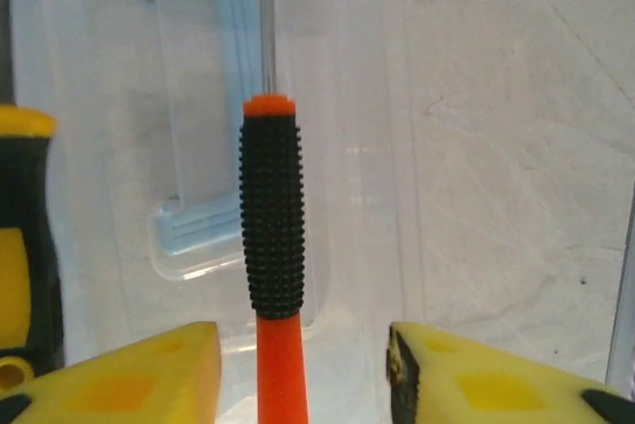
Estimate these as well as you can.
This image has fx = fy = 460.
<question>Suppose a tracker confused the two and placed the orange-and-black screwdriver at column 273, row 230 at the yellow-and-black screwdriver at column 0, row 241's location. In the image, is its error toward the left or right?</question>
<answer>left</answer>
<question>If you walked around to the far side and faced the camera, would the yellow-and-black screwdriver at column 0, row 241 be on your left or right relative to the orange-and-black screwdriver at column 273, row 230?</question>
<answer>right</answer>
